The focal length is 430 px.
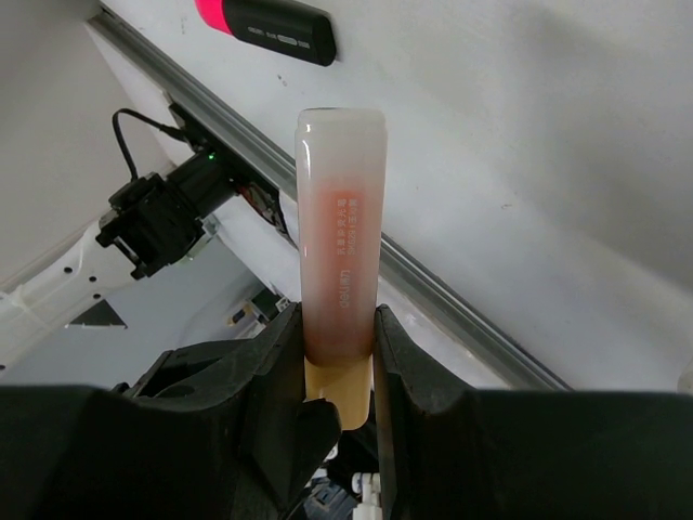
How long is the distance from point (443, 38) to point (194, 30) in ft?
0.805

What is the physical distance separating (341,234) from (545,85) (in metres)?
0.084

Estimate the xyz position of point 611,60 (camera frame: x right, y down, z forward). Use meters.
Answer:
(0.071, -0.055, 0.116)

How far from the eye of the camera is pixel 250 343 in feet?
0.339

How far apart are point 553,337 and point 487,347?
0.085 metres

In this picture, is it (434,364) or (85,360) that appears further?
(85,360)

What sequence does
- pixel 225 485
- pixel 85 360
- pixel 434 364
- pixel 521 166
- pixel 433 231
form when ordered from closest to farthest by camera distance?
pixel 225 485
pixel 434 364
pixel 521 166
pixel 433 231
pixel 85 360

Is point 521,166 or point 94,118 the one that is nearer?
point 521,166

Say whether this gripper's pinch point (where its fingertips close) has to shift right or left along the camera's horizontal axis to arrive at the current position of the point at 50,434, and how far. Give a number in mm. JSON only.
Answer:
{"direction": "left", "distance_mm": 17}

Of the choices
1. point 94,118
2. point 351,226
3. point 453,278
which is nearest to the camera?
point 351,226

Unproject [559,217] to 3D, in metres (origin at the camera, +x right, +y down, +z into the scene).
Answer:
(0.082, -0.016, 0.171)

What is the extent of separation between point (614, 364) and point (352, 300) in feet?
0.525

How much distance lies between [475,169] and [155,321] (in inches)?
108.16

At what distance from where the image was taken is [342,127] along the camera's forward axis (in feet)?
0.342

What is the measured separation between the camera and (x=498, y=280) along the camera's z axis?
238 millimetres

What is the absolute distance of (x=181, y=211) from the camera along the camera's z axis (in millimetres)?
441

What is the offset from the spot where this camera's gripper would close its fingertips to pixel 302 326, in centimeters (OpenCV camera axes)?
(-1.0, 0.2, -2.0)

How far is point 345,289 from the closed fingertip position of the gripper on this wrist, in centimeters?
2.7

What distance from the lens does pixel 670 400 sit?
3.3 cm

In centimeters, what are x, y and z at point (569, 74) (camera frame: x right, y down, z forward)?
(6.5, -5.5, 12.8)

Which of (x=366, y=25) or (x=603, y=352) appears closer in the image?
(x=366, y=25)

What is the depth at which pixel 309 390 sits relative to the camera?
0.144 metres

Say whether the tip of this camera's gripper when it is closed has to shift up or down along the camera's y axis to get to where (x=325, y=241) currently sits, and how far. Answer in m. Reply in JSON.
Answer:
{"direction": "up", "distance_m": 0.023}

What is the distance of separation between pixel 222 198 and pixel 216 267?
237.1 centimetres

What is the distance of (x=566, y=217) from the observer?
0.168 m

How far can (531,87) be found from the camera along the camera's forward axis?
0.461 ft

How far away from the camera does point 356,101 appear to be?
223 millimetres
